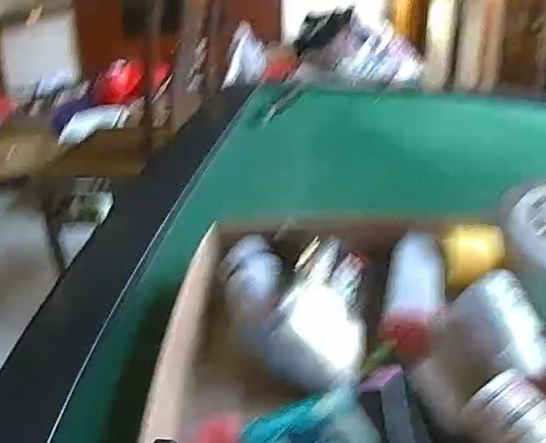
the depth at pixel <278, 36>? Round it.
233cm

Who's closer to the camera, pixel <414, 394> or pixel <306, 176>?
Pixel <414, 394>

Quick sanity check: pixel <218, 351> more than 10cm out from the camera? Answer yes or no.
Yes

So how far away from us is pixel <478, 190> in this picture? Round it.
48cm

